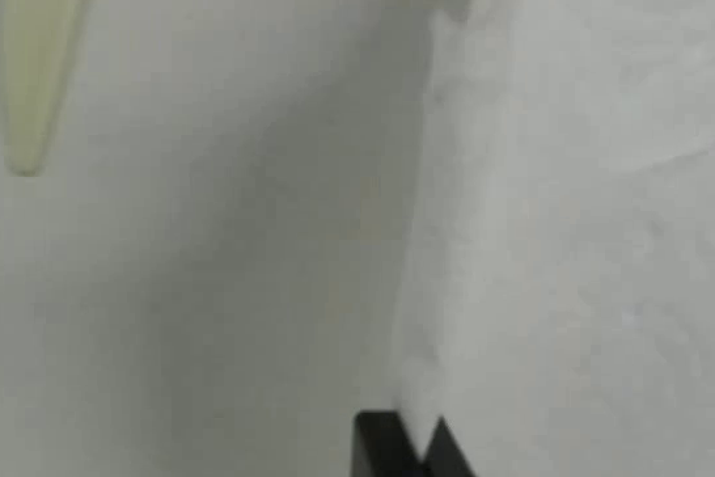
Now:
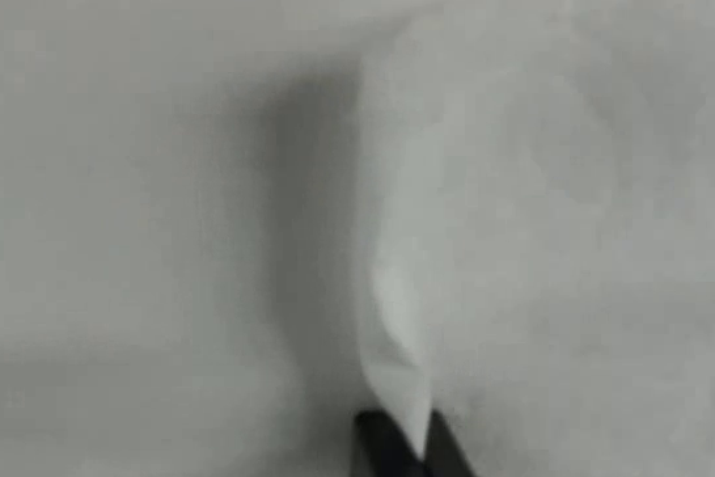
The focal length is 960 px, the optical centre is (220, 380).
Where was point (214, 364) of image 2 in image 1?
out of view
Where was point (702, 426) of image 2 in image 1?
out of view
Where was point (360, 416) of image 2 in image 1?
on the gripper
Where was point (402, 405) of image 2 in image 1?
moved
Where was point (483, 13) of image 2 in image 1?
out of view
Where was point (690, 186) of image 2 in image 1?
out of view
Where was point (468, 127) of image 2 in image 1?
out of view
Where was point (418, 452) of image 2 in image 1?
on the gripper
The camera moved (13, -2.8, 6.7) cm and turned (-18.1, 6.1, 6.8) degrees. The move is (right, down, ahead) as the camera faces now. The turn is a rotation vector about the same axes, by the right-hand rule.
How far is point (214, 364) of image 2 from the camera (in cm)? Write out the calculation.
Match in image 1: out of view, so can't triangulate
Depth by eye ≈ 16.4 cm
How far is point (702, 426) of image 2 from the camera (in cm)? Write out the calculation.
Match in image 1: out of view, so can't triangulate
Depth by eye ≈ 16.5 cm
